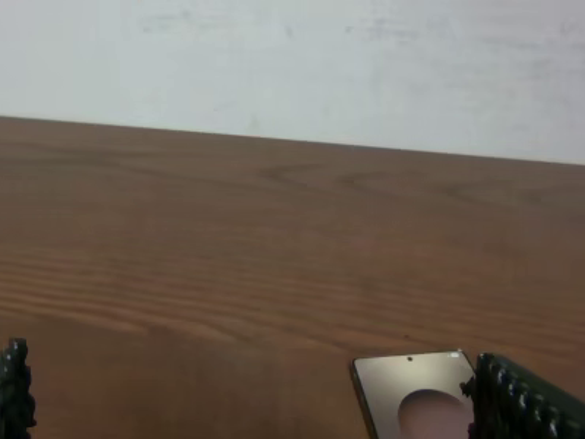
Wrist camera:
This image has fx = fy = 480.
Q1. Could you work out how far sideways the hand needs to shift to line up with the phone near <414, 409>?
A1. Right 0.089 m

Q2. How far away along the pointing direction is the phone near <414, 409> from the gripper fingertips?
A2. 0.128 m

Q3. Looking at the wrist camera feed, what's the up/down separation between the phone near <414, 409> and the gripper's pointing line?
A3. Down 0.155 m

